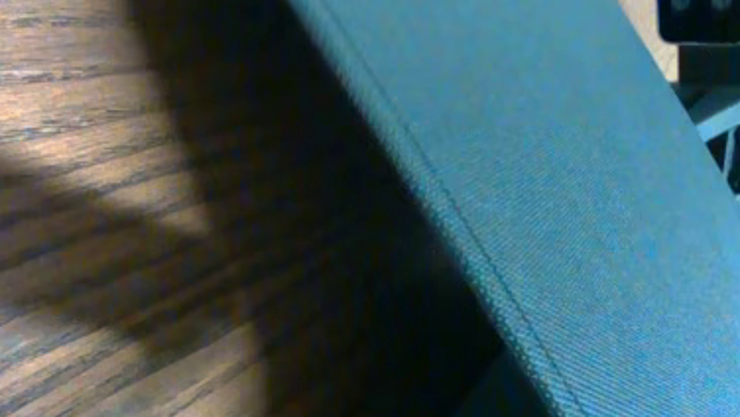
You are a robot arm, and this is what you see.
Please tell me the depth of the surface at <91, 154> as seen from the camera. 10.6 centimeters
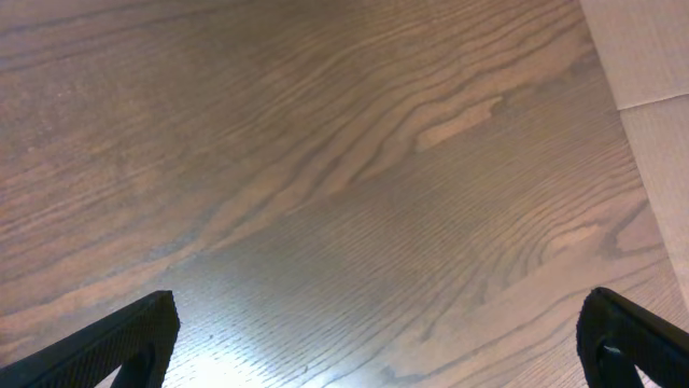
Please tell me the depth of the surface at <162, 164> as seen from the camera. 29.5 centimeters
